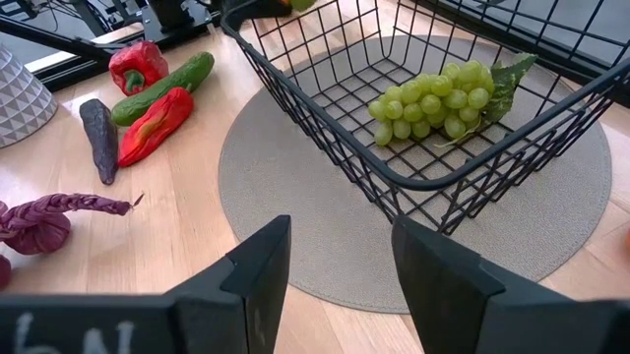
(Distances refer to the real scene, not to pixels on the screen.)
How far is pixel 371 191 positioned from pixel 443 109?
0.315 ft

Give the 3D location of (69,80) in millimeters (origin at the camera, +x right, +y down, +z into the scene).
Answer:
(-446, -177, 563)

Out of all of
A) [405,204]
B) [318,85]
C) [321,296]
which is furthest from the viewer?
[318,85]

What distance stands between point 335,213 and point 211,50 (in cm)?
42.1

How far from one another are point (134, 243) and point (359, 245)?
0.212 metres

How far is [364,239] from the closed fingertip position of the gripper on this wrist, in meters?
0.148

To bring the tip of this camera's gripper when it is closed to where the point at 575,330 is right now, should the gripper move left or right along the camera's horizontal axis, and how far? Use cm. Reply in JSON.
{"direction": "right", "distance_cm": 2.2}

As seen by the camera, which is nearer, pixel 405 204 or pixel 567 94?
pixel 405 204

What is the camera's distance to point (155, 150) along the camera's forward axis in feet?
1.266

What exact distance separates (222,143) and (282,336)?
0.759 ft

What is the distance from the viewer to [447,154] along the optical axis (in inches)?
11.21

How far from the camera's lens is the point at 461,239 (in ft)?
0.767

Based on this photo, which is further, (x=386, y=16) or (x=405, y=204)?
(x=386, y=16)

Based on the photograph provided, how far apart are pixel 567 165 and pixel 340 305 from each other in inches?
8.43

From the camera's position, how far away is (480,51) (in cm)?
37.9

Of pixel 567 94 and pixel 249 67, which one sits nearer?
pixel 567 94

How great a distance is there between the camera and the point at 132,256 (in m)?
0.288

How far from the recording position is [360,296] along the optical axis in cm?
22.4

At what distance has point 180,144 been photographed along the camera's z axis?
0.385 metres

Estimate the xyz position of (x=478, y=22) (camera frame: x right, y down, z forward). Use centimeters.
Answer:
(20.4, -19.8, 39.8)

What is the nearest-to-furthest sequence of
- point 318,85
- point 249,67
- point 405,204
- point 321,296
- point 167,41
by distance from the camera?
point 321,296 → point 405,204 → point 318,85 → point 249,67 → point 167,41

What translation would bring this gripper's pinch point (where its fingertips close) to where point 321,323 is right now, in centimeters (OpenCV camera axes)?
(-0.8, 8.1, 10.9)

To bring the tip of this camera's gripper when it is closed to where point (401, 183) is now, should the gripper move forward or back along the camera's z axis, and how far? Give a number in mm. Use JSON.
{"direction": "forward", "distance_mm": 22}

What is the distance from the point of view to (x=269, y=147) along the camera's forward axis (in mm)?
348

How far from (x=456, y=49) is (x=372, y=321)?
1.122 feet

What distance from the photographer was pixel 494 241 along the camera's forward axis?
227mm

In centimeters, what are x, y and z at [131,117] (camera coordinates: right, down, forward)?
(-24.3, -8.0, 40.9)
